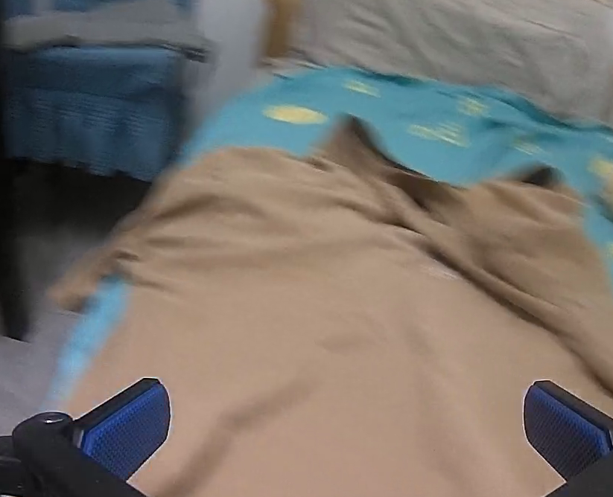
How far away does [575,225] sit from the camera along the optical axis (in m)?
0.448

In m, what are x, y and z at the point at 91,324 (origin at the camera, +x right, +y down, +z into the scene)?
(-0.144, 0.050, 0.350)

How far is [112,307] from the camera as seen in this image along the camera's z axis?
362 millimetres

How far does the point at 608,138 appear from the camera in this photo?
986mm

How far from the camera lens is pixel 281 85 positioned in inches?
31.58

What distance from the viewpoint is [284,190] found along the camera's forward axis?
0.459m

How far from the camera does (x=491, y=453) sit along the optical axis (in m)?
0.255

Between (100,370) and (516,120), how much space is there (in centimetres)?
79.3

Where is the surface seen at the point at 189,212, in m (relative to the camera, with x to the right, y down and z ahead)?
(-0.094, -0.029, 0.440)

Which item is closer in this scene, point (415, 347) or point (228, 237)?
point (415, 347)

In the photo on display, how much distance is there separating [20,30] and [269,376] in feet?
3.005

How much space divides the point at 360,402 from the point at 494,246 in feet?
0.608

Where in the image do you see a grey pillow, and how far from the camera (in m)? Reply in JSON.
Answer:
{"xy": [461, 8], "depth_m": 0.973}

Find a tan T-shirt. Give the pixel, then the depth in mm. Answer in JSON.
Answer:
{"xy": [342, 300], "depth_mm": 353}

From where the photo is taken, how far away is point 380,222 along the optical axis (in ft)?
1.479

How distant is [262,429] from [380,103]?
65.2cm

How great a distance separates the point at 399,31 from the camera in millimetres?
983

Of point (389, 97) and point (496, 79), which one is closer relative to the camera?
point (389, 97)

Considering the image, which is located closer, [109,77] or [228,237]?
[228,237]

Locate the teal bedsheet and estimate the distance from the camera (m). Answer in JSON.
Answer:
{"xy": [461, 127], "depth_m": 0.770}
